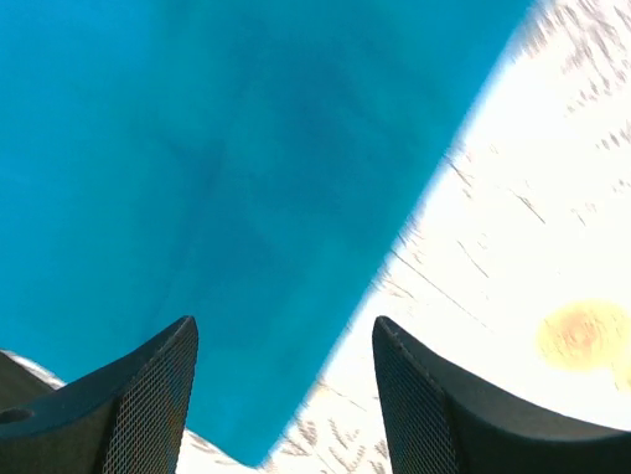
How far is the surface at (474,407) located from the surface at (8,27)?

About 9.0 inches apart.

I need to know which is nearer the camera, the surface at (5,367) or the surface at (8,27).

Should be the surface at (8,27).

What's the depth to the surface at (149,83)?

Its depth is about 8.0 inches.

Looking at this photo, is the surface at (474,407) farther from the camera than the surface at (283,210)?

no

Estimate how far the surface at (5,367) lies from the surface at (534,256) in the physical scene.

Estimated: 11.7 inches.

